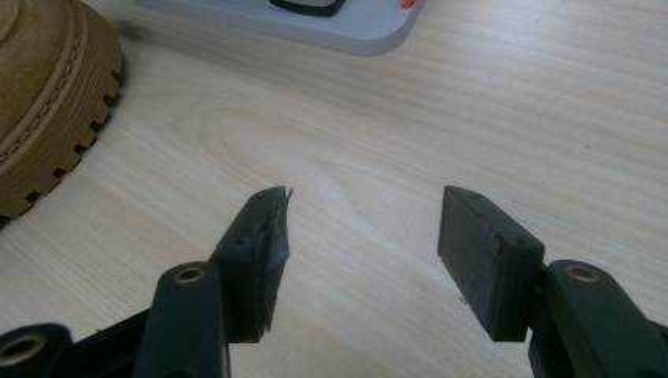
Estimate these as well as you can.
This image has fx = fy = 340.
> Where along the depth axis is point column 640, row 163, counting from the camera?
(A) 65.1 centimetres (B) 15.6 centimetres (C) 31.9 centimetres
B
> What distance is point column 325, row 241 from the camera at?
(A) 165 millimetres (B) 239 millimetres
A
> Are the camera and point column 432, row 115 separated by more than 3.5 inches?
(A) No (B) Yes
B
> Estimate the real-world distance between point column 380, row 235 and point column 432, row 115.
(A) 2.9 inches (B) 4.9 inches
A
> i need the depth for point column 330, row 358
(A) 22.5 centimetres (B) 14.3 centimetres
B
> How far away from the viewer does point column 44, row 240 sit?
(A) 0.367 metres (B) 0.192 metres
B
